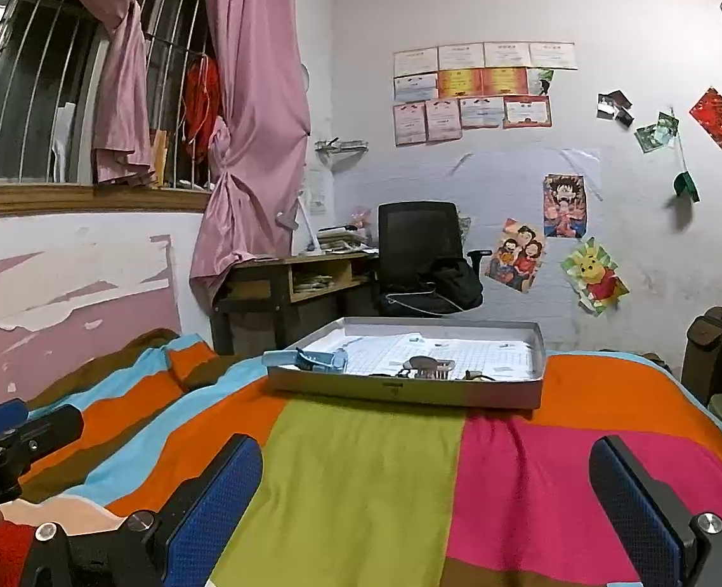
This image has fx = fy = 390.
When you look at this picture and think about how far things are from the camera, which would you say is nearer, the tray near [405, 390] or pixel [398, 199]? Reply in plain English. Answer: The nearer to the camera, of the tray near [405, 390] and pixel [398, 199], is the tray near [405, 390].
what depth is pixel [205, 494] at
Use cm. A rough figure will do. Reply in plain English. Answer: Relative to the camera, pixel [205, 494] sits at a depth of 8 cm.
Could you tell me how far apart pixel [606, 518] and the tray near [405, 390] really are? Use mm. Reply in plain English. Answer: Between pixel [606, 518] and the tray near [405, 390], the distance is 253 mm.
